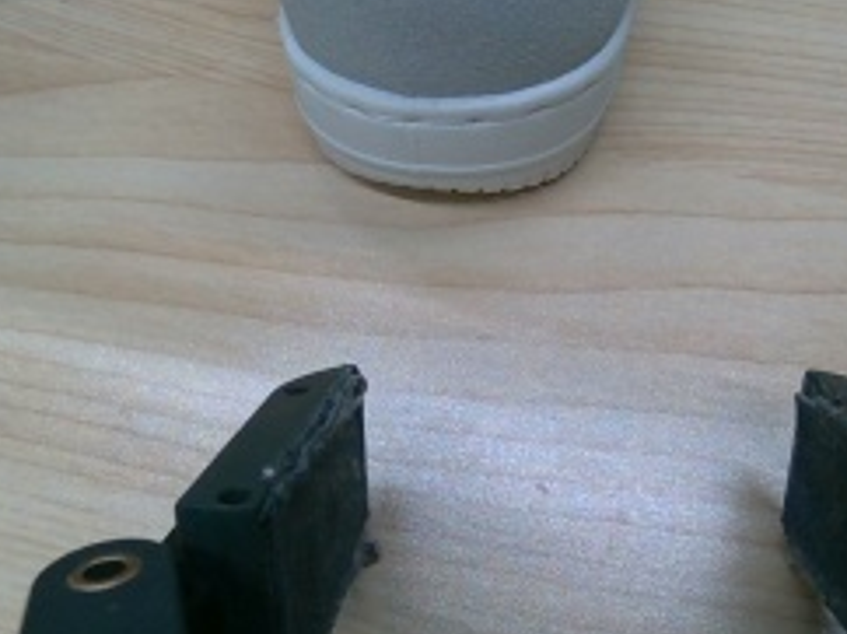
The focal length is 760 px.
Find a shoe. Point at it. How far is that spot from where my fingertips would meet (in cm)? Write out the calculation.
Where the fingertips would meet: at (576, 443), depth ≈ 11.2 cm
Shoe: at (460, 71), depth ≈ 11.2 cm
Forward = object depth - fingertip depth = 11.2 - 11.2 = 0.0 cm
Right of the fingertips ≈ -1.7 cm
Down from the fingertips ≈ -5.5 cm
Distance = sqrt(forward^2 + right^2 + down^2) = sqrt(0.0^2 + (-1.7)^2 + (-5.5)^2) = 5.8 cm
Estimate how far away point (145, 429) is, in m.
0.113
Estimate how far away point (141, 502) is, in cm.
10.7
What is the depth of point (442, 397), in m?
0.116
